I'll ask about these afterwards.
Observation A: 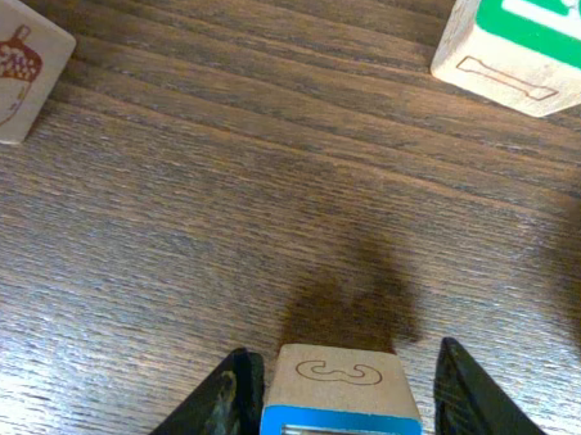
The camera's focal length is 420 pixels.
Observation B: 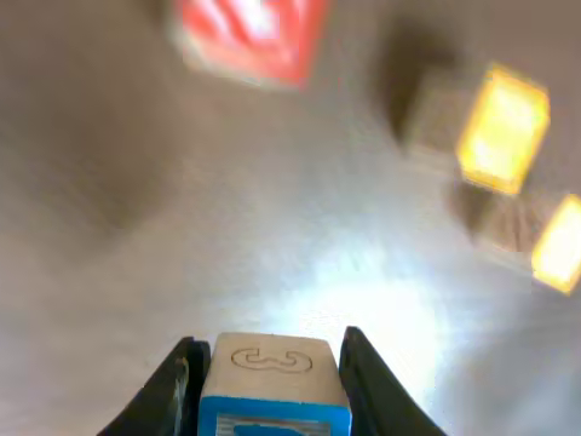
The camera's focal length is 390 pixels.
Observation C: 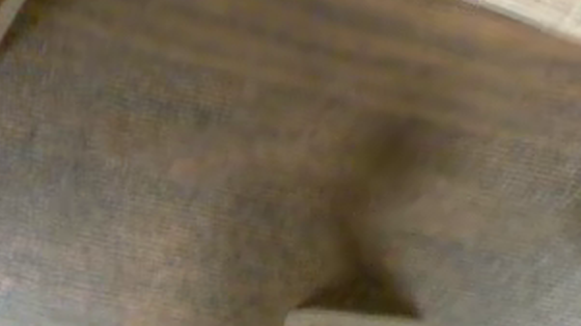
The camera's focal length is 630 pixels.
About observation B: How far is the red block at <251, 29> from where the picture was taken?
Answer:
The camera is 9.9 cm from the red block at <251, 29>.
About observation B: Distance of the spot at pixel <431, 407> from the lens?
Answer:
Roughly 22.3 cm.
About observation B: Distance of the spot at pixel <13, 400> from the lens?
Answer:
13.3 cm, roughly.
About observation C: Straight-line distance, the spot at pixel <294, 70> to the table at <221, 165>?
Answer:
2.6 cm
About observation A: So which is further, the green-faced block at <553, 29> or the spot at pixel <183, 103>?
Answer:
I'd go with the spot at pixel <183, 103>.
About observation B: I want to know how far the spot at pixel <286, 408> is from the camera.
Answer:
I'd say 7.7 cm.
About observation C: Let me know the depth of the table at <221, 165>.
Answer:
Depth: 13.6 cm.
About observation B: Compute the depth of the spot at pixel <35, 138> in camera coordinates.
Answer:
It's roughly 11.3 cm from the lens.
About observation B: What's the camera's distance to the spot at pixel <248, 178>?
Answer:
The depth is 14.3 cm.
